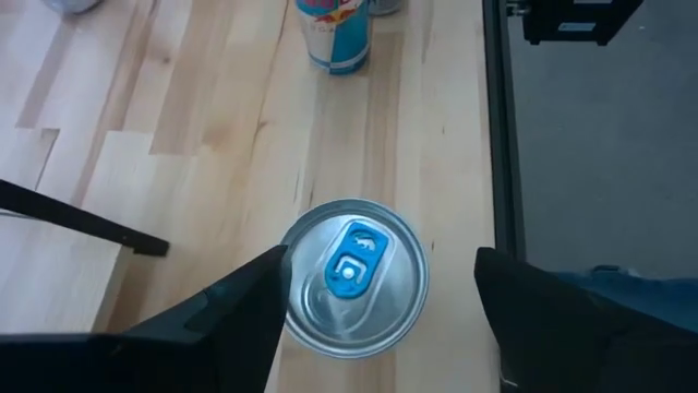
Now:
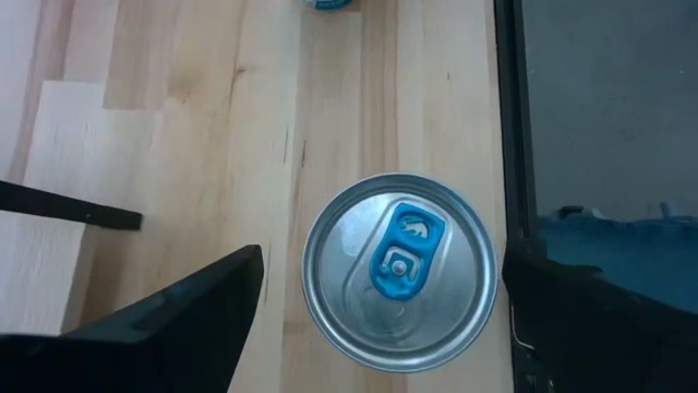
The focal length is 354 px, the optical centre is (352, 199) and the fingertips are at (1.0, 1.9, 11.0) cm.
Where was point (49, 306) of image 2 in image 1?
[82, 317]
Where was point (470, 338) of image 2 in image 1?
[403, 332]
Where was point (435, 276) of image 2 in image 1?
[378, 281]
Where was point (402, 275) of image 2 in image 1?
[351, 279]
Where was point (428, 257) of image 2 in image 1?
[372, 265]
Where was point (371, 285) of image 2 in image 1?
[325, 286]
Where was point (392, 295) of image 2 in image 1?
[340, 294]
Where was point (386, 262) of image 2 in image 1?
[338, 268]
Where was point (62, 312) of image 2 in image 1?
[92, 323]
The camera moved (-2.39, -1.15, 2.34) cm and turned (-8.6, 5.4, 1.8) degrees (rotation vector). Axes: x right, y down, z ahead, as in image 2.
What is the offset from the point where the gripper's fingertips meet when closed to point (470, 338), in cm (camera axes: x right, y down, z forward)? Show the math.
In image 1: (403, 332)
Lens distortion: small
With the camera's turn undone = (403, 332) rotated by (8.6, -5.4, -1.8) degrees = (371, 272)
Parallax in x = 371 - 470 = -99 px
Pixels from centre = 371 - 352 = 19 px
Depth = (focal length * move right - pixels from centre * move ahead) / parallax = (354 * (-2.39) - 19 * 2.34) / (-99) = (-846.06 - 44.46) / (-99) = -890.52 / (-99) = 9.0 cm
Right of the camera = (x - centre x) * depth / focal length = (470 - 352) * 9.0 / 354 = 3.0 cm
Down from the camera = (y - centre y) * depth / focal length = (338 - 199) * 9.0 / 354 = 3.5 cm
Offset = (right, down, depth) - fingertips = (3.0, 3.5, 9.0) - (1.0, 1.9, 11.0) = (2.0, 1.6, -2.0) cm
Is that point where the fingertips would close? maybe
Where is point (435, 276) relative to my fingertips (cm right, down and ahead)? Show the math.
In image 1: (378, 281)
Lens distortion: small
With the camera's turn undone = (378, 281) rotated by (8.6, -5.4, -1.8) degrees = (346, 226)
Parallax in x = 346 - 435 = -89 px
Pixels from centre = 346 - 352 = -6 px
Depth = (focal length * move right - pixels from centre * move ahead) / parallax = (354 * (-2.39) - (-6) * 2.34) / (-89) = (-846.06 - (-14.04)) / (-89) = -832.02 / (-89) = 9.3 cm
Right of the camera = (x - centre x) * depth / focal length = (435 - 352) * 9.3 / 354 = 2.2 cm
Down from the camera = (y - centre y) * depth / focal length = (276 - 199) * 9.3 / 354 = 2.0 cm
Offset = (right, down, depth) - fingertips = (2.2, 2.0, 9.3) - (1.0, 1.9, 11.0) = (1.2, 0.1, -1.7) cm
Is that point where the fingertips would close? yes
